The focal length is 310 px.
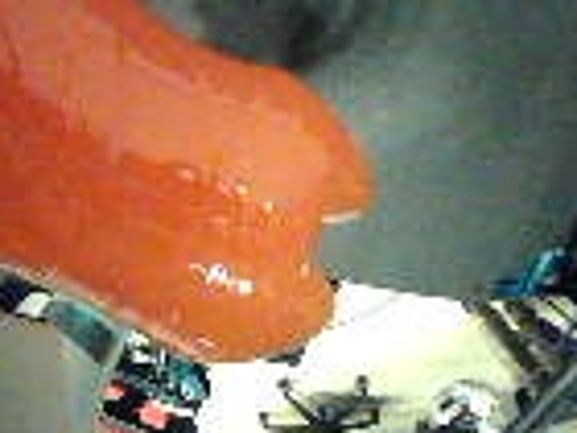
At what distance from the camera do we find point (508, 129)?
0.878ft

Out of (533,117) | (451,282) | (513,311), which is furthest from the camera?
(513,311)

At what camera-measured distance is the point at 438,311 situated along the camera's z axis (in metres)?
1.370

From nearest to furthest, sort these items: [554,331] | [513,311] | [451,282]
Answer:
[451,282] → [554,331] → [513,311]

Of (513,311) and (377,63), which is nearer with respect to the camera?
(377,63)

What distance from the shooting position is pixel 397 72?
0.248 m

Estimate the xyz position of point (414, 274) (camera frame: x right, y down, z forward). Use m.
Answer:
(0.132, 0.069, 0.339)

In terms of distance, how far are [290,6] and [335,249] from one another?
0.765ft

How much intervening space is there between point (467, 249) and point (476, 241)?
0.043ft

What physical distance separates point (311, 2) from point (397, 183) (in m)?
0.188

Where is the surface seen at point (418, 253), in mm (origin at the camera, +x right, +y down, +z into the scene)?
(134, 45, 328)

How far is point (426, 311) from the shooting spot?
53.75 inches

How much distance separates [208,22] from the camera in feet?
0.776

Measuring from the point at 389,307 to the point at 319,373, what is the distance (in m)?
0.497

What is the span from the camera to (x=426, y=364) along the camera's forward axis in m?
1.542

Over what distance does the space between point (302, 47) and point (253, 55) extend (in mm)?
44

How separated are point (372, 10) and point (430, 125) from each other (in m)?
0.123

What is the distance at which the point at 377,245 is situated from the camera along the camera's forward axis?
0.322 meters

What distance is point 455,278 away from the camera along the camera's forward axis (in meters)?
0.345

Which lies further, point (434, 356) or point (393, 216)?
point (434, 356)

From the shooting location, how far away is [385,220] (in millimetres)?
311

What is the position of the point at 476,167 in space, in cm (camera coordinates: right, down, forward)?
(19.0, -4.1, 28.6)

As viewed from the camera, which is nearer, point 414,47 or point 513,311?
point 414,47
